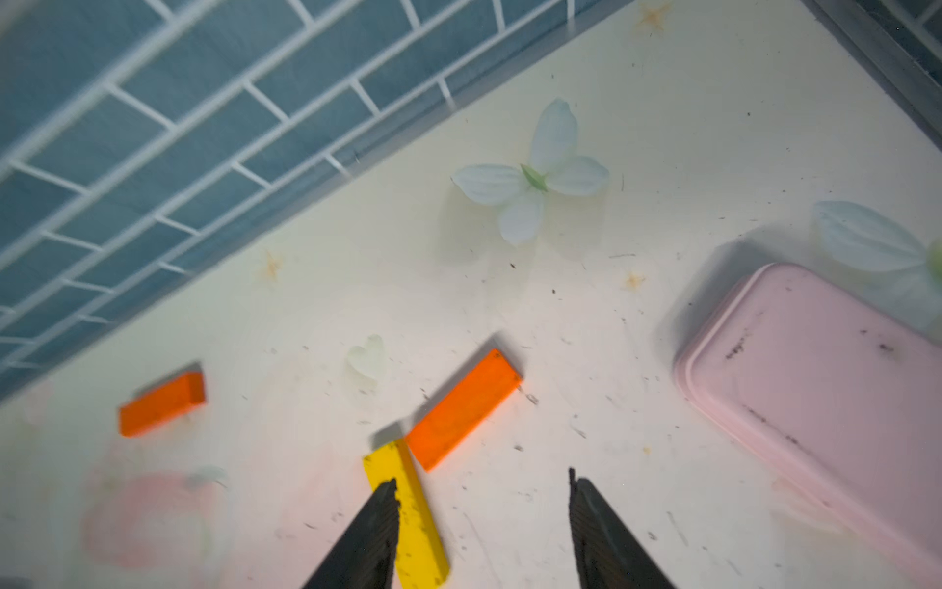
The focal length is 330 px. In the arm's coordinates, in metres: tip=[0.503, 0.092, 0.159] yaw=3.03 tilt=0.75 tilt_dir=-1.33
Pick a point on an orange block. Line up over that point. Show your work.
Orange block: pixel (492, 379)
Where the gripper would land: (537, 434)
Gap right in the image ≈ -0.028 m
Gap up in the image ≈ 0.033 m
Image right, in the arm's axes = (cos(yaw), sin(yaw)) = (cos(3.03), sin(3.03)) = (-0.994, 0.111)
Image up, in the arm's axes = (-sin(yaw), cos(yaw)) = (-0.111, -0.994)
Move = gap right * image right + gap up * image up = -0.028 * (-0.994, 0.111) + 0.033 * (-0.111, -0.994) = (0.024, -0.036) m
New position = tip + move = (0.503, 0.092) + (0.024, -0.036) = (0.527, 0.056) m
Length of the move = sqrt(0.024^2 + (-0.036)^2) = 0.043 m
Lined up before moving (within 0.02 m)? 0.043 >= 0.02, so no
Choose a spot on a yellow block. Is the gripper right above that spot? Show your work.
Yellow block: pixel (423, 567)
Where the gripper would land: (537, 434)
Gap right in the image ≈ -0.075 m
Gap up in the image ≈ -0.079 m
Image right, in the arm's axes = (cos(yaw), sin(yaw)) = (cos(3.03), sin(3.03)) = (-0.994, 0.111)
Image up, in the arm's axes = (-sin(yaw), cos(yaw)) = (-0.111, -0.994)
Move = gap right * image right + gap up * image up = -0.075 * (-0.994, 0.111) + (-0.079) * (-0.111, -0.994) = (0.083, 0.070) m
New position = tip + move = (0.503, 0.092) + (0.083, 0.070) = (0.586, 0.162) m
Length of the move = sqrt(0.083^2 + 0.070^2) = 0.109 m
Lined up (within 0.02 m)? 0.109 >= 0.02, so no
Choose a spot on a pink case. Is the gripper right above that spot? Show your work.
Pink case: pixel (806, 373)
Where the gripper would land: (537, 434)
Gap right in the image ≈ 0.139 m
Gap up in the image ≈ 0.037 m
Image right, in the arm's axes = (cos(yaw), sin(yaw)) = (cos(3.03), sin(3.03)) = (-0.994, 0.111)
Image up, in the arm's axes = (-sin(yaw), cos(yaw)) = (-0.111, -0.994)
Move = gap right * image right + gap up * image up = 0.139 * (-0.994, 0.111) + 0.037 * (-0.111, -0.994) = (-0.142, -0.021) m
New position = tip + move = (0.503, 0.092) + (-0.142, -0.021) = (0.361, 0.071) m
Length of the move = sqrt((-0.142)^2 + (-0.021)^2) = 0.144 m
Lined up (within 0.02 m)? 0.144 >= 0.02, so no
